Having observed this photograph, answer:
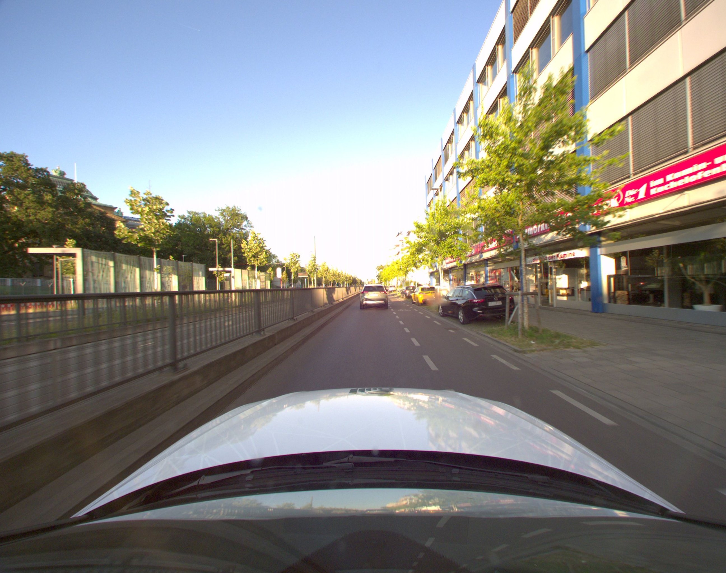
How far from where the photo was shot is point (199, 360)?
13.0 ft

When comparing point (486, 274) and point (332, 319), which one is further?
point (486, 274)

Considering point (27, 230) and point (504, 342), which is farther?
point (27, 230)

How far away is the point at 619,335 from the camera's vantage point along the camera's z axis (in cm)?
659

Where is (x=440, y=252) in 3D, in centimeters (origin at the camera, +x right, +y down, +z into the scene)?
(445, -199, 1672)

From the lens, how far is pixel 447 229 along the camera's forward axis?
15568 millimetres

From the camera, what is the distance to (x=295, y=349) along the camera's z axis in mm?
6444

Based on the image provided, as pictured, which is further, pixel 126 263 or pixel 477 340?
pixel 126 263

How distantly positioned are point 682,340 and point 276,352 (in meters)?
8.49

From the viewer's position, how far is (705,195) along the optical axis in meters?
6.59

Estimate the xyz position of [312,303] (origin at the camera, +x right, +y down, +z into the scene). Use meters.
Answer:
(-2.24, 0.75, 10.85)

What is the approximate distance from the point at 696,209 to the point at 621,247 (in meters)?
1.99

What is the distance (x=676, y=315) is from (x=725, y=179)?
360cm

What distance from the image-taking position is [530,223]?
7.52 meters

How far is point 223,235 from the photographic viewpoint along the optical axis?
225ft

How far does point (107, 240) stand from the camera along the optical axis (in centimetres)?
4454

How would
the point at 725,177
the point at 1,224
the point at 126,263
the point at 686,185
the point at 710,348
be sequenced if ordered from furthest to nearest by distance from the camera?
1. the point at 1,224
2. the point at 126,263
3. the point at 686,185
4. the point at 725,177
5. the point at 710,348

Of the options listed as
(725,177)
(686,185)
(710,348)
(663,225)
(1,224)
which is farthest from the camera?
(1,224)

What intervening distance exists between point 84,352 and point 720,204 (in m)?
12.8

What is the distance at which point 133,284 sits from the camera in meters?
12.1

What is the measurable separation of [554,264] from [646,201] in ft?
24.8

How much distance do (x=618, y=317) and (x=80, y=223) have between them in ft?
212

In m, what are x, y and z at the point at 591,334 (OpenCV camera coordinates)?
(5.64, 1.24, 6.87)
